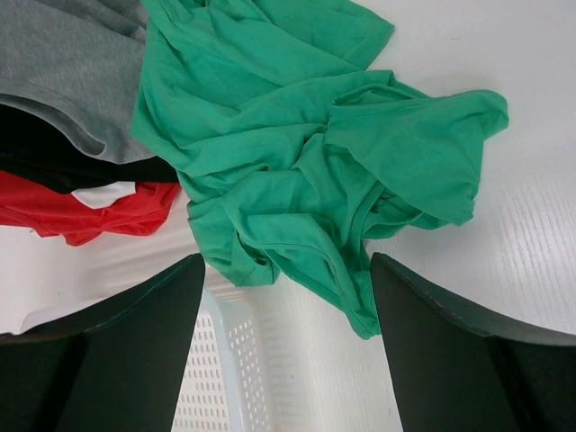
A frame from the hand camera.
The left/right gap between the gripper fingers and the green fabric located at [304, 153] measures 16mm right.
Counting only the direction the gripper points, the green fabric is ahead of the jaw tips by 181mm.
